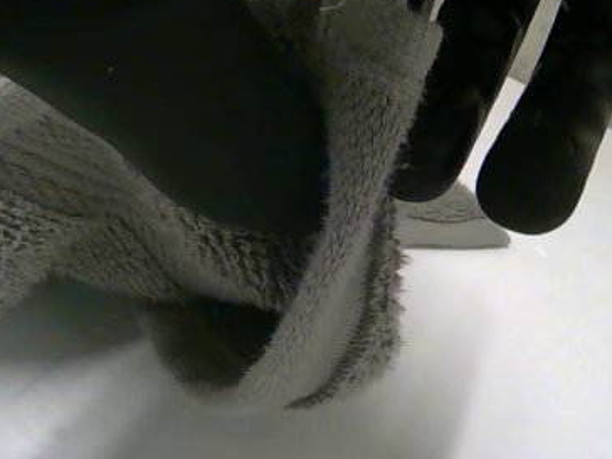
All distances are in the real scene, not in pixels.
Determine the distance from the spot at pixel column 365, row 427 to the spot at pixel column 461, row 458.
1.3 inches
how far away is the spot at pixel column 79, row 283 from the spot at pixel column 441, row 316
5.4 inches
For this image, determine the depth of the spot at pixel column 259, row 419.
7.3 inches
